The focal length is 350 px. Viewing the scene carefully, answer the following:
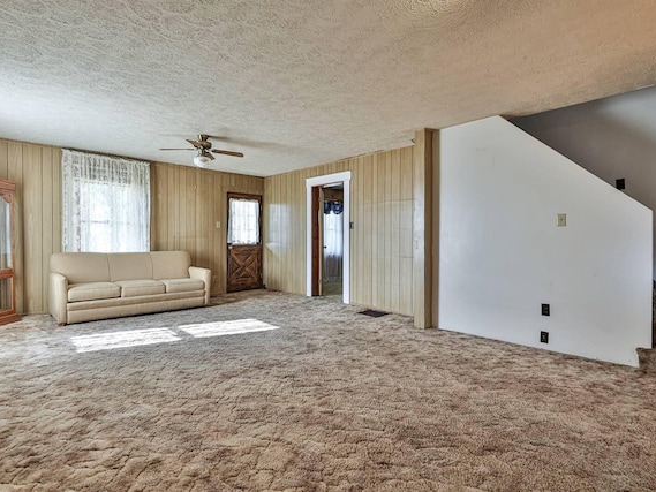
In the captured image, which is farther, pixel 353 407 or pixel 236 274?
pixel 236 274

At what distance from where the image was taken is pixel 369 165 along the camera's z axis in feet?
18.7

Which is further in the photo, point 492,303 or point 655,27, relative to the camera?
point 492,303

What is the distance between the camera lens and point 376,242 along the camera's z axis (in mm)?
5612

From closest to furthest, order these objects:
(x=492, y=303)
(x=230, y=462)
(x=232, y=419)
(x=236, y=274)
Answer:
(x=230, y=462) → (x=232, y=419) → (x=492, y=303) → (x=236, y=274)

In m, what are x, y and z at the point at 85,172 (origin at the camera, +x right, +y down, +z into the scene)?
(-3.79, -1.16, 5.48)

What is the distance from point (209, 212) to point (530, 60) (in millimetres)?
5933

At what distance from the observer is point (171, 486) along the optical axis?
1573 mm

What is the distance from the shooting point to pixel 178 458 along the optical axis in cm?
178

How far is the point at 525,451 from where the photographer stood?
1.86 metres

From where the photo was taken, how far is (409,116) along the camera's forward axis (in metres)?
3.94

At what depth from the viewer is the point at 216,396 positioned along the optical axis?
97.6 inches

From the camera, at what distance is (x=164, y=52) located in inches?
101

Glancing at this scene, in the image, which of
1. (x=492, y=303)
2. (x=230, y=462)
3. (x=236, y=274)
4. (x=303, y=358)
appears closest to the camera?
(x=230, y=462)

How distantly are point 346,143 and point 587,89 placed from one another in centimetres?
283

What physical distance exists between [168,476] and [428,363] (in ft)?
7.38

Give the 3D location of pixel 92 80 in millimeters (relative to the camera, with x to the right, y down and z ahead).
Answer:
(-2035, -1439, 3033)

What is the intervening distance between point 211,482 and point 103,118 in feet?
13.4

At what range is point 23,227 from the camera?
5.05 m

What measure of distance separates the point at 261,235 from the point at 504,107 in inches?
217

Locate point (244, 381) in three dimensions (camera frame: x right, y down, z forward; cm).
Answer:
(-65, 106, 274)

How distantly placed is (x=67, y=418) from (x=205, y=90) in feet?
9.10

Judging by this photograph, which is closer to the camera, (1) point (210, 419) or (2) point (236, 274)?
(1) point (210, 419)
